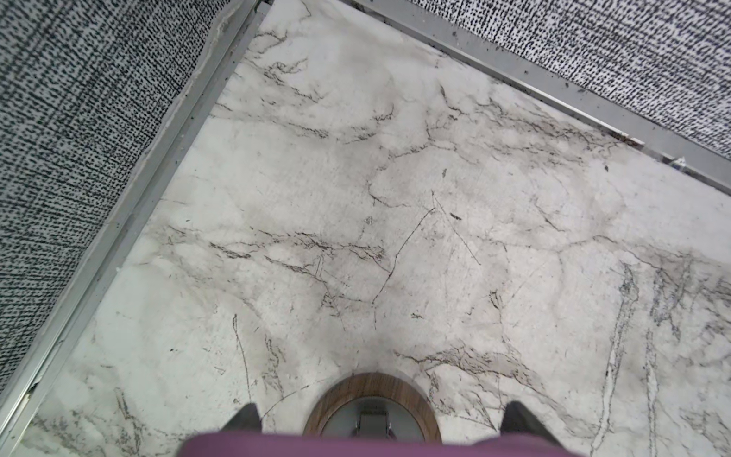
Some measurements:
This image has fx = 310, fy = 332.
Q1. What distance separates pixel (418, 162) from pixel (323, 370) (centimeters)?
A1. 15.7

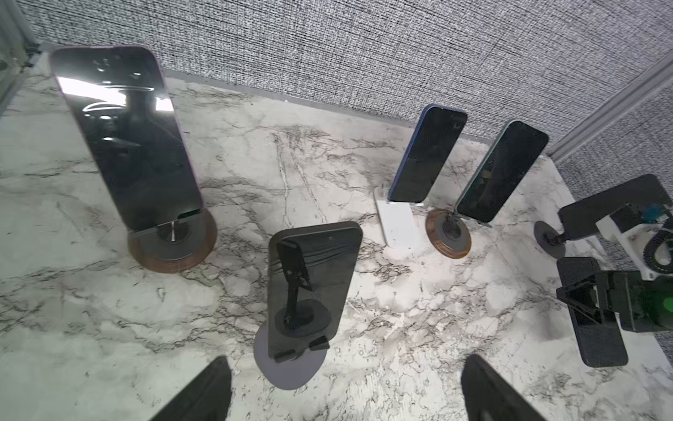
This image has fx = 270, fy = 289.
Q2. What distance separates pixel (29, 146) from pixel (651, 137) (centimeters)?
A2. 115.1

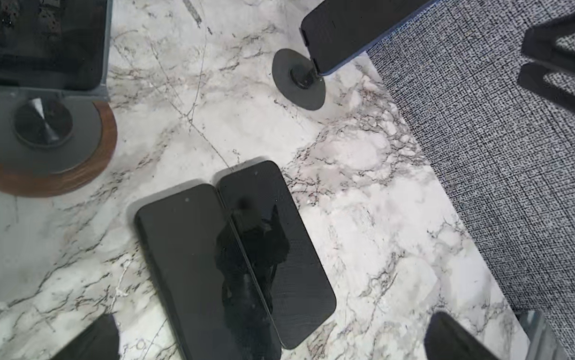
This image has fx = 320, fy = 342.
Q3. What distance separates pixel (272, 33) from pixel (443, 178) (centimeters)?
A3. 38.3

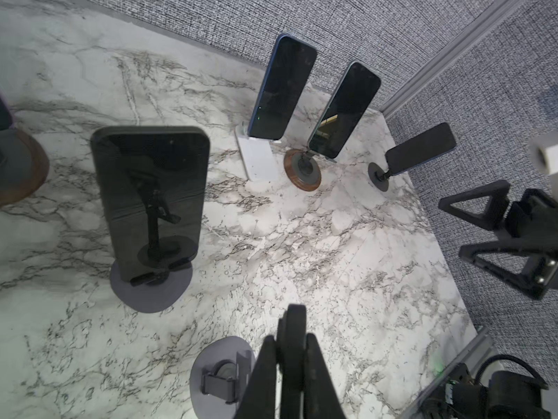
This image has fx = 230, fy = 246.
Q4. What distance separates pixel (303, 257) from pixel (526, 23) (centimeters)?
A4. 79.4

